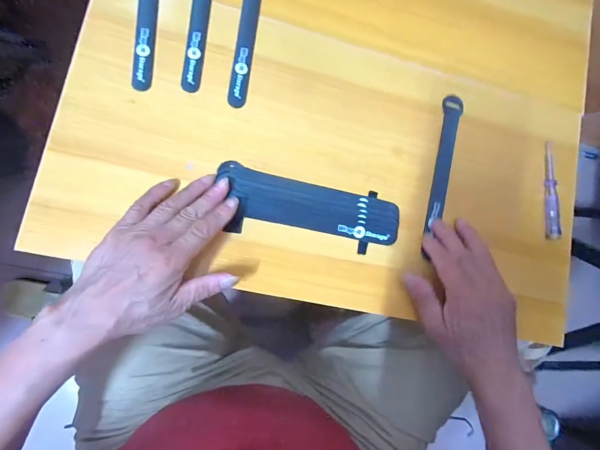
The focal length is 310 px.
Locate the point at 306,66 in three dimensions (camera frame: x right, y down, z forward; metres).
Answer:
(0.008, -0.187, 0.367)

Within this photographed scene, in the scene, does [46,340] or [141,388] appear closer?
[46,340]

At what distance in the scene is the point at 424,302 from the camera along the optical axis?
0.325 metres

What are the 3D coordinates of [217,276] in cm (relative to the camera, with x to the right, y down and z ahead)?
(-7.6, 4.7, 28.6)

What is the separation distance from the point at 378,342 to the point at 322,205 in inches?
9.18

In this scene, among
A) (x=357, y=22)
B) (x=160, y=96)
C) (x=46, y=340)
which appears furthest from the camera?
(x=357, y=22)

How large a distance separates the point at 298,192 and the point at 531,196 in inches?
11.63

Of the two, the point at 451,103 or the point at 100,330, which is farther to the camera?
the point at 451,103

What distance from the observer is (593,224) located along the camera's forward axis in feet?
3.290

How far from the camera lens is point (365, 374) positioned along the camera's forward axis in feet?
1.391

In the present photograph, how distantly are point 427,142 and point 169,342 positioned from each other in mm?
387

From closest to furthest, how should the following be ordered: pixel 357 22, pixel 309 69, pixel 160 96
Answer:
pixel 160 96
pixel 309 69
pixel 357 22

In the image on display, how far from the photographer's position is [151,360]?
354 millimetres

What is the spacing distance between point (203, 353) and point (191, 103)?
0.977ft

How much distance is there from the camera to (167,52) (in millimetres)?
328

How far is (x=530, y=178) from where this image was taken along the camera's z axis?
0.392 meters

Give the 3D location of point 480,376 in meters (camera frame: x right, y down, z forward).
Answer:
(0.181, 0.152, 0.311)

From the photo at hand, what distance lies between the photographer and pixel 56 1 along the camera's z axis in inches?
19.93

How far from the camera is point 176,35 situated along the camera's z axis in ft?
1.085

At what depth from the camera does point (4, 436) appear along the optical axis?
24.0 cm

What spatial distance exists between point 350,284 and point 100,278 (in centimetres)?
23.8

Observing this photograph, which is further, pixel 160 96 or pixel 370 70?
pixel 370 70

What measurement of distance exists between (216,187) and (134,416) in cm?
27.4
